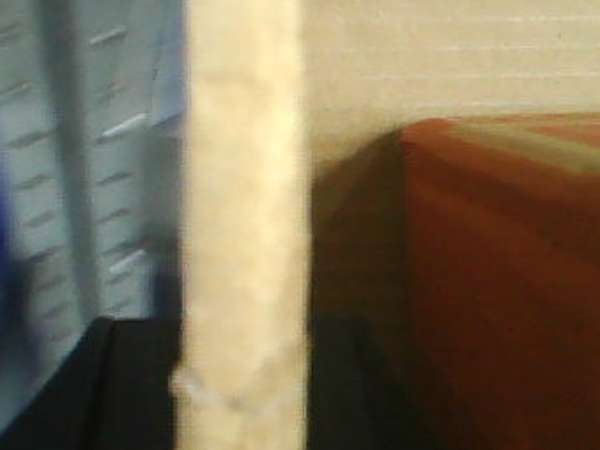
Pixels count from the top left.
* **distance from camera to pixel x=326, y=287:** 0.27 m.
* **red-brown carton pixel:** x=554, y=344
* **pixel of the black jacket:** Black jacket not found.
